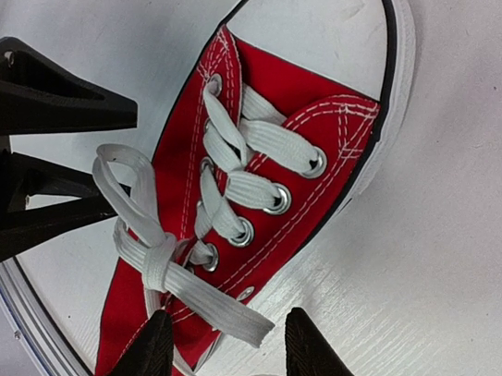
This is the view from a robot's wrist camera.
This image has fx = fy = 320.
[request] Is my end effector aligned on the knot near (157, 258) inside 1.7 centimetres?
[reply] No
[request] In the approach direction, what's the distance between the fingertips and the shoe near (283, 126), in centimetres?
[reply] 3.0 centimetres
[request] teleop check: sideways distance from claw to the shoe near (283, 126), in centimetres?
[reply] 1.4 centimetres to the right
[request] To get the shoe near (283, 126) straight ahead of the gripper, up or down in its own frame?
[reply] Up
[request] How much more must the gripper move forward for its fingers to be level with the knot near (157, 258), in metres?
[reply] 0.018 metres
